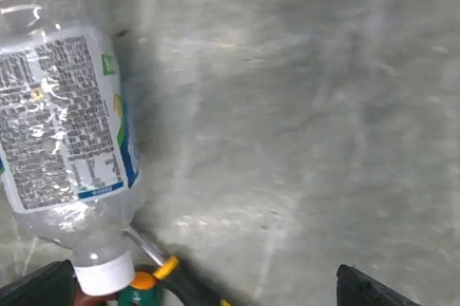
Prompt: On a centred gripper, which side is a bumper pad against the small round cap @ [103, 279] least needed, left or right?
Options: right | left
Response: right

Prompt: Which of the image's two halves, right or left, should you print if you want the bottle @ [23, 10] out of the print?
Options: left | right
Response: right

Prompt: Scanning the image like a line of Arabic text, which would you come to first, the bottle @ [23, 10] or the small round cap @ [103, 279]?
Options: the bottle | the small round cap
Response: the small round cap

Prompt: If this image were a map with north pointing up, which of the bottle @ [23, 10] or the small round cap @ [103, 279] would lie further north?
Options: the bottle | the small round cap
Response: the bottle

